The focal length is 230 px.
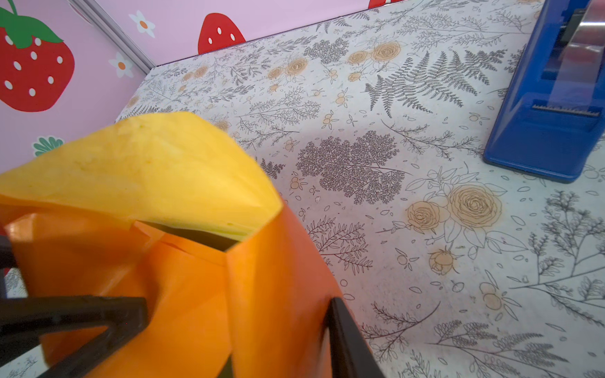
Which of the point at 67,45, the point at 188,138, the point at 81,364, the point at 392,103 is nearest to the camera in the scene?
the point at 188,138

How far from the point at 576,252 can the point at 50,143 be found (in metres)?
0.856

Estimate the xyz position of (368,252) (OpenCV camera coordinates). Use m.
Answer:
(0.062, 0.055, 0.223)

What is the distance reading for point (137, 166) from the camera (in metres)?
0.080

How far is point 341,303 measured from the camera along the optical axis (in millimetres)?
90

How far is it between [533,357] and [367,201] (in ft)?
0.494

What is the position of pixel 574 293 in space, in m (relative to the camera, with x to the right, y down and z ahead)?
(0.186, 0.066, 0.163)

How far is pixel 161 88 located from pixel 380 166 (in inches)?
22.37

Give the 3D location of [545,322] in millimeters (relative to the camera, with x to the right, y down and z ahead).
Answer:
(164, 84, 162)

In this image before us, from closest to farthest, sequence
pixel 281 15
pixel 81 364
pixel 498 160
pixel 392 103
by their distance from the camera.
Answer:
pixel 81 364 → pixel 498 160 → pixel 392 103 → pixel 281 15

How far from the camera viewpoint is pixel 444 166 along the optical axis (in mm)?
232

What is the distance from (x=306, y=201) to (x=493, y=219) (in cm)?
17.2

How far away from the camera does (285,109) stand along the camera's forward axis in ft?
1.175

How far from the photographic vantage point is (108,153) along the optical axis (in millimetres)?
84

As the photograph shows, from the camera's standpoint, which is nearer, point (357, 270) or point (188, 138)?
point (188, 138)

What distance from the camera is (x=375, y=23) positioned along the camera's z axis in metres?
0.374

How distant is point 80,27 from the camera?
552mm

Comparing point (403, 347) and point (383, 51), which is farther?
point (383, 51)

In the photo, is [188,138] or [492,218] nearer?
[188,138]

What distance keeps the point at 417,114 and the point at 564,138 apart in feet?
0.417

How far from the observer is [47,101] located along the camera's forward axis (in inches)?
20.17

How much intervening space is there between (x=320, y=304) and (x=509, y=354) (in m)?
0.168

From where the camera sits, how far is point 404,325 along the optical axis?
0.190m
